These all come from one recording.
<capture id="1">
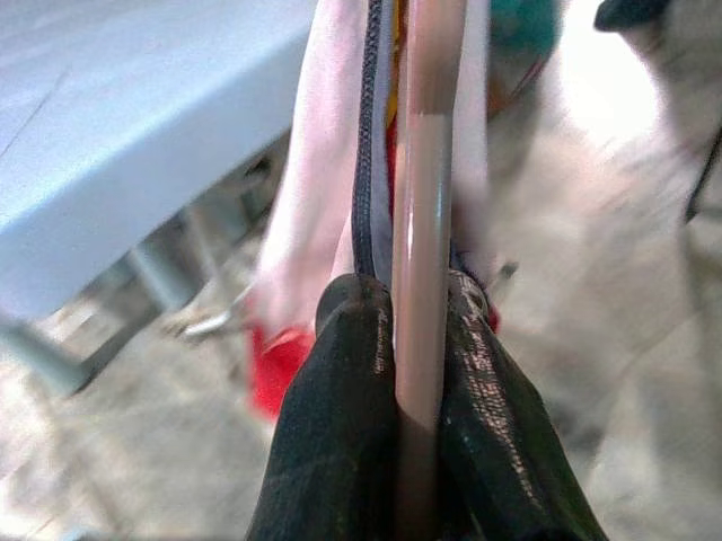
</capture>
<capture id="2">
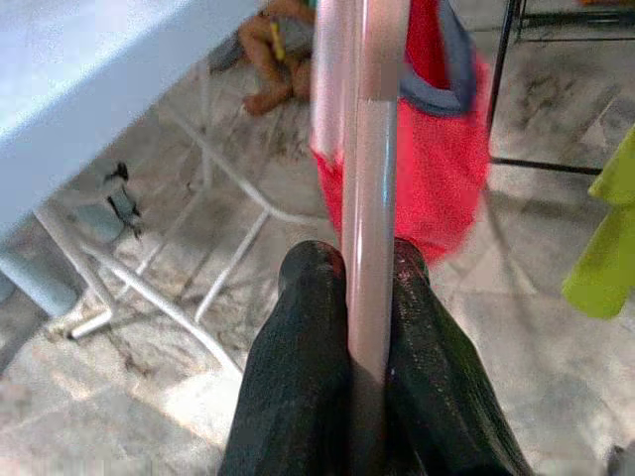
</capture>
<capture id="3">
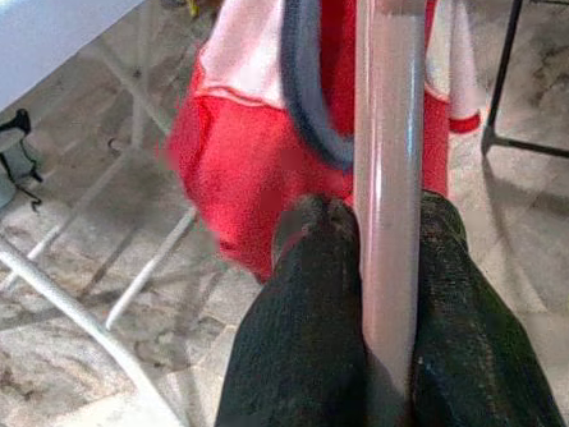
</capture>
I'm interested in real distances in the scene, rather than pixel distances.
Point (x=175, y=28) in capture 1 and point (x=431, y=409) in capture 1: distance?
They're about 35 cm apart.

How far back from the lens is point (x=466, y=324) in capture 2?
Somewhere near 82 cm.

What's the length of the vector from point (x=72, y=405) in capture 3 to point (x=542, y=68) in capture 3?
Close to 126 cm.

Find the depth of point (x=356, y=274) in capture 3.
The depth is 7 cm.

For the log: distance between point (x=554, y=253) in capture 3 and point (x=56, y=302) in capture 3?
Roughly 82 cm in a straight line.

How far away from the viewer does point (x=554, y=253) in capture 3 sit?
Maybe 91 cm.

